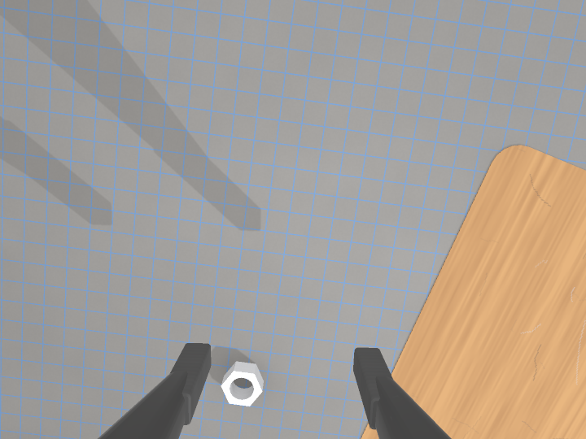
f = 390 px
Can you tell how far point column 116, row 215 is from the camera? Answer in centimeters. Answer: 17.0 centimeters
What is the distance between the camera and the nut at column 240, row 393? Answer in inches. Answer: 7.1 inches
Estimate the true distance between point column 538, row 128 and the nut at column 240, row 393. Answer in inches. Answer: 6.8 inches
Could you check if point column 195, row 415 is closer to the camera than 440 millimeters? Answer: yes
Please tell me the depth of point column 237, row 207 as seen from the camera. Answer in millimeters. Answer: 170 millimeters
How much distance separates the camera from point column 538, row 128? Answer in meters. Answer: 0.164 meters
